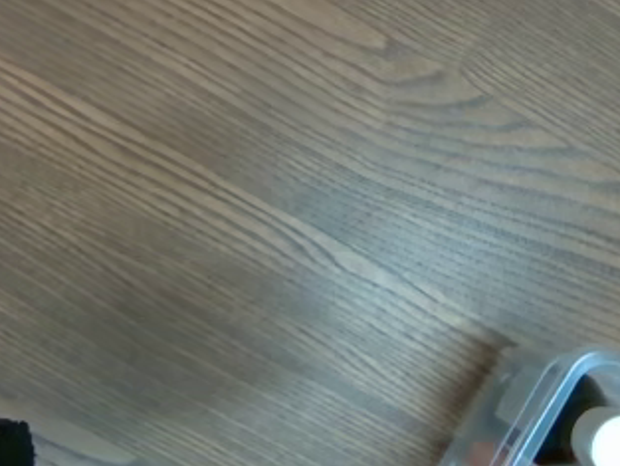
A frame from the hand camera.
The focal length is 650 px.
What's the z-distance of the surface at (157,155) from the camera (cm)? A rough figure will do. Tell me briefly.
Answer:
37 cm, roughly.
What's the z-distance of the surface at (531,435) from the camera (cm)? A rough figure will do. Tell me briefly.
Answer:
That's 32 cm.
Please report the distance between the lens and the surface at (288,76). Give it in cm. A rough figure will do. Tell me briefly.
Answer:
Roughly 38 cm.
